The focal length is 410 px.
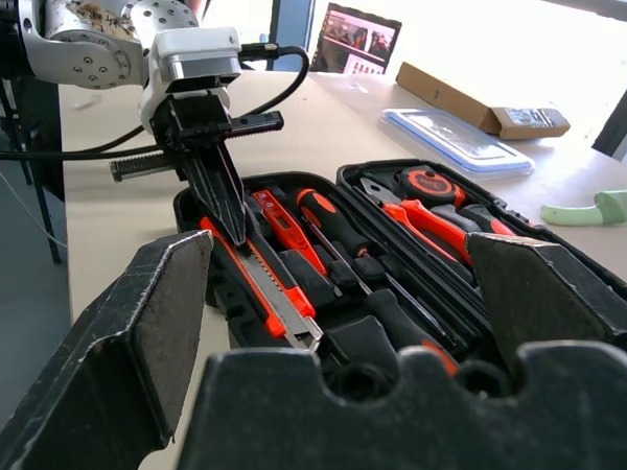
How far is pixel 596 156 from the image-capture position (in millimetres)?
706

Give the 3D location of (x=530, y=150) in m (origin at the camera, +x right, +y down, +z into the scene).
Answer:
(0.348, -0.135, 0.655)

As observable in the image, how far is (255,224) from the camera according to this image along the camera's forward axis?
0.931 feet

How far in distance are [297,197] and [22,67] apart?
0.21 meters

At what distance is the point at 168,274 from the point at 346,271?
0.676 feet

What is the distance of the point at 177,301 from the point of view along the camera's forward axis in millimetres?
75

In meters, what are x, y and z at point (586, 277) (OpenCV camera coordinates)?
(0.044, 0.007, 0.066)

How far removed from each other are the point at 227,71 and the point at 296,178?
13.8cm

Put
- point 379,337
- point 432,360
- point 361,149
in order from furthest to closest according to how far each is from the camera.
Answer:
point 361,149, point 379,337, point 432,360

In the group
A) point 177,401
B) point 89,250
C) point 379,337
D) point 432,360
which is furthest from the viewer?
point 89,250

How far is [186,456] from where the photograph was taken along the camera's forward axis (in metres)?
0.04

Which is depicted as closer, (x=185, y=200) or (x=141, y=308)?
(x=141, y=308)

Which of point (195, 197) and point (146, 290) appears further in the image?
point (195, 197)

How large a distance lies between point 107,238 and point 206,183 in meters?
0.09

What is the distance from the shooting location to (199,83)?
23.9 cm

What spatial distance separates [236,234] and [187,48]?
113mm

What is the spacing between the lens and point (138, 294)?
0.06 metres

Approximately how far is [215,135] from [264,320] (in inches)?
4.89

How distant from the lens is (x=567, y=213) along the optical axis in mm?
433

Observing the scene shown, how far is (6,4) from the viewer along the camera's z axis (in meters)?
0.26

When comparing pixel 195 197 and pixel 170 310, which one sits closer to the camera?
pixel 170 310

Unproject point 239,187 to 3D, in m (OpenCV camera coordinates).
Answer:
(-0.050, -0.033, 0.281)

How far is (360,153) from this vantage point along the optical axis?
1.701ft
